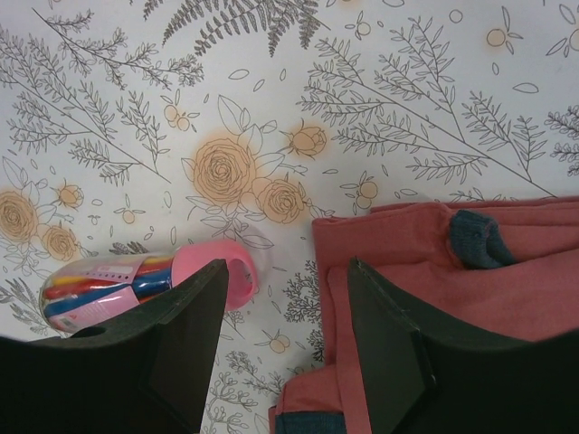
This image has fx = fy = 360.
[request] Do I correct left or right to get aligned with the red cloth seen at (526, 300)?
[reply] Right.
